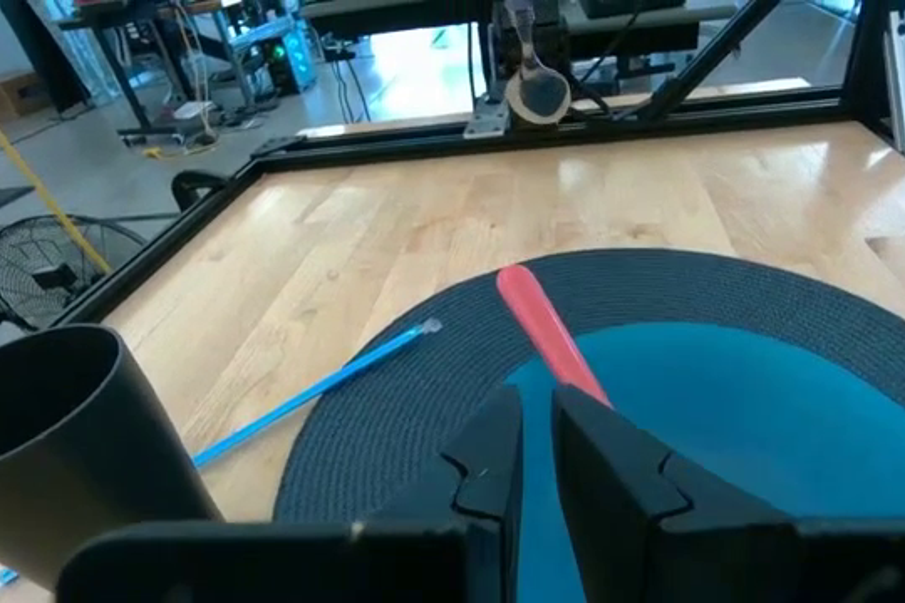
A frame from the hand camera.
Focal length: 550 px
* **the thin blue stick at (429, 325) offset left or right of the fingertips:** left 5 cm
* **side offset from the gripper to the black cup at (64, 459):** left 14 cm
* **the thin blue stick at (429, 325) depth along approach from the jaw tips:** 26 cm
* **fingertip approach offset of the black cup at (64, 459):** 5 cm
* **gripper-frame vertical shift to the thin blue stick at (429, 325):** down 9 cm
